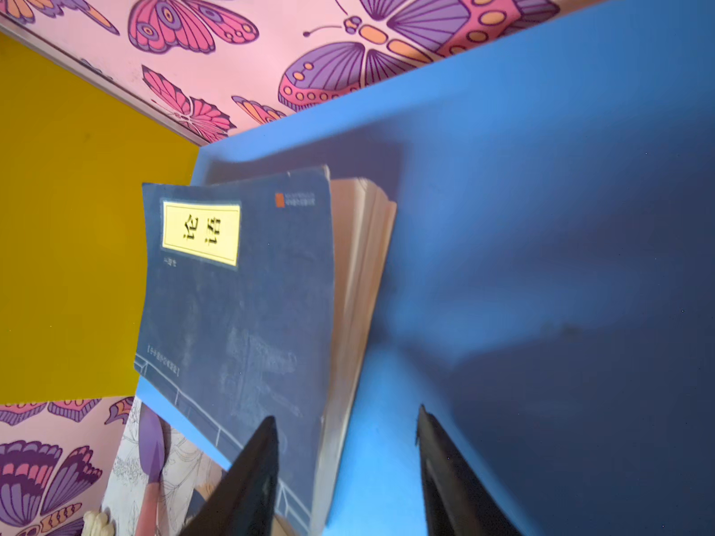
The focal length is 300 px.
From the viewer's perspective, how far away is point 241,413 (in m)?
0.137

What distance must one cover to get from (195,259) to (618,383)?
19.0 cm

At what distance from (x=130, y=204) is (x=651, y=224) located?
29.4cm

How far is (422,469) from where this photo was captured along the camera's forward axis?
92 millimetres

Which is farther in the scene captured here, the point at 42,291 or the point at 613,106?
the point at 42,291

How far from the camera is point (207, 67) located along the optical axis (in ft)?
1.213

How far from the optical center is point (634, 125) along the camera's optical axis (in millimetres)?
94

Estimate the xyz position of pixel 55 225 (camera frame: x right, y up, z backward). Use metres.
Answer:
(-0.199, 0.026, -0.191)

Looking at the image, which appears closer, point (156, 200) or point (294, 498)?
point (294, 498)

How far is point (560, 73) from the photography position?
109 millimetres

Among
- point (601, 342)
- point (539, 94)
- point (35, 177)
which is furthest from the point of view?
point (35, 177)

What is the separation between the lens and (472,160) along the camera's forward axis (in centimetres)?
12.0

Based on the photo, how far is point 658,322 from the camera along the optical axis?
0.083m

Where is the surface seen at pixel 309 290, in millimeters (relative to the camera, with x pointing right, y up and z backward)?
(-18, -7, -111)

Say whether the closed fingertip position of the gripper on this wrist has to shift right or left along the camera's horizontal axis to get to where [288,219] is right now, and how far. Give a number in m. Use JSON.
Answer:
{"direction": "left", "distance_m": 0.022}

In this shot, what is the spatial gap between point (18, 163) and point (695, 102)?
1.035 feet

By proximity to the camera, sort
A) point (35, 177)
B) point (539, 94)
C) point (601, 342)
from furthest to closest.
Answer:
1. point (35, 177)
2. point (539, 94)
3. point (601, 342)

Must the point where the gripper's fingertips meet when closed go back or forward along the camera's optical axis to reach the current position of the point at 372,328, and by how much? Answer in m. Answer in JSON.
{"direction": "forward", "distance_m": 0.035}

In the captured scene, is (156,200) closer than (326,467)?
No

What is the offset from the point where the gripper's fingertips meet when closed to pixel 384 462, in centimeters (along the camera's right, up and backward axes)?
(1.4, -2.0, -2.0)

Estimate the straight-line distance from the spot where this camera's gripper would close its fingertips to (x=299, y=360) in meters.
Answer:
0.030

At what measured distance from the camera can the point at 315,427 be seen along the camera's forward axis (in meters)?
0.109

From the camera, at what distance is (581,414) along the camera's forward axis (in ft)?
0.288

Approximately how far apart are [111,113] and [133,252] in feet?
0.316

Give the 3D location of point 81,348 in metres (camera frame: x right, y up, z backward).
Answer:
(-0.193, -0.053, -0.205)

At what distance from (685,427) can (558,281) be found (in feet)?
0.136

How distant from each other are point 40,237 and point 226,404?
0.543 ft
